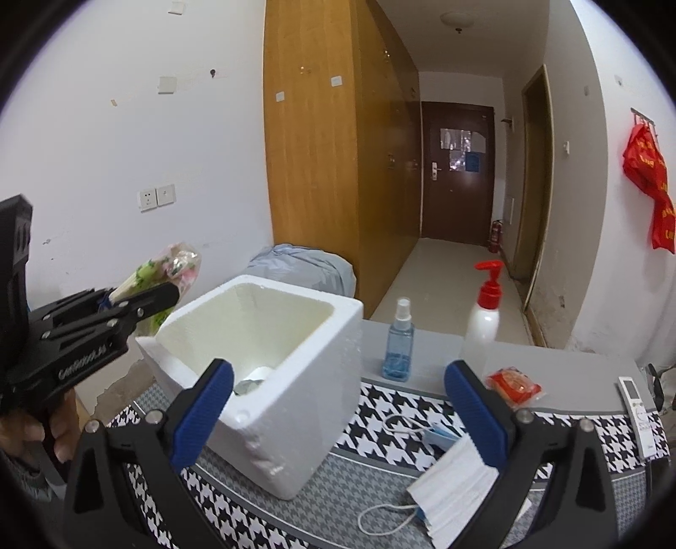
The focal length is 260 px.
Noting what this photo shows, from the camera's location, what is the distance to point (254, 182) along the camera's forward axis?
136.5 cm

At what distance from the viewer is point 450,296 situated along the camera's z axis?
207.7cm

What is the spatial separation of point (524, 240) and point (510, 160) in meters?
1.172

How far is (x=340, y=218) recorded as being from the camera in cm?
137.8

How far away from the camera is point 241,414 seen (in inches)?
5.40

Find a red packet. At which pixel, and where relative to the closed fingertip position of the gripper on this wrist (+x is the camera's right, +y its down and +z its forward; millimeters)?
(513, 387), offset (251, 106, 160)

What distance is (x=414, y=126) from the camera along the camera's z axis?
8.363 feet

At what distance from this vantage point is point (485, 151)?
2.734 m

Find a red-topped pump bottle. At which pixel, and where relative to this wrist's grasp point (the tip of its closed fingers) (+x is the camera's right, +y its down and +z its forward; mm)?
(486,313), offset (164, -8, 126)

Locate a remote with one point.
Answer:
(638,406)

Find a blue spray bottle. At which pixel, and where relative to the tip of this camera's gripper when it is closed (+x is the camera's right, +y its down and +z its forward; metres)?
(399, 346), offset (0.082, 0.044, 0.208)

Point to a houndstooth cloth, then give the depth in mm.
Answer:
[406, 406], 318 mm

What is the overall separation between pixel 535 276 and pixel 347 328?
6.758 ft

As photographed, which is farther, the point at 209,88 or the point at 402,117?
the point at 402,117

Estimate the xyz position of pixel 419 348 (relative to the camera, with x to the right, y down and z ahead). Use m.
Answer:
(0.140, 0.105, 0.424)

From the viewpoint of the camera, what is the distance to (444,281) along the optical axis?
2.347 metres

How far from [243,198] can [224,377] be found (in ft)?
4.629

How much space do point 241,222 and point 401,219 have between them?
1.511 m

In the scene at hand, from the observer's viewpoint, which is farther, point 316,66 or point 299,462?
point 316,66

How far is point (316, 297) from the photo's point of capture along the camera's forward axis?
273 millimetres

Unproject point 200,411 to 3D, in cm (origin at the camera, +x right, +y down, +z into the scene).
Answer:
(-4.9, 4.4, 7.4)

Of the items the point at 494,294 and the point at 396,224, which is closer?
the point at 494,294
